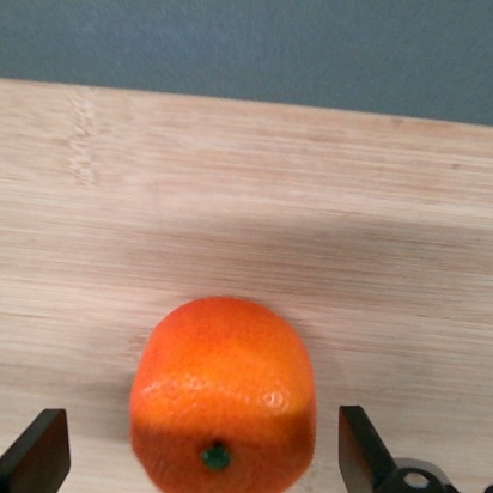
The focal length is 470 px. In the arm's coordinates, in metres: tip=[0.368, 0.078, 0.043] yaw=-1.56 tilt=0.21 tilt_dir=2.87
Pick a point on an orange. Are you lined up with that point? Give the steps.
Orange: pixel (224, 394)
Spot straight below the gripper: (205, 437)
Gap right in the image ≈ 0.008 m
Gap up in the image ≈ 0.027 m
Image right, in the arm's axes = (cos(yaw), sin(yaw)) = (cos(-1.56), sin(-1.56)) = (0.011, -1.000)
Image up, in the arm's axes = (-sin(yaw), cos(yaw)) = (1.000, 0.011)
Move = gap right × image right + gap up × image up = 0.008 × (0.011, -1.000) + 0.027 × (1.000, 0.011) = (0.027, -0.008) m
Target = tip + move = (0.368, 0.078) + (0.027, -0.008) = (0.395, 0.070) m
Length of the move = √(0.027² + (-0.008)²) = 0.028 m
Lined up (within 0.02 m)? 0.028 ≥ 0.02, so no
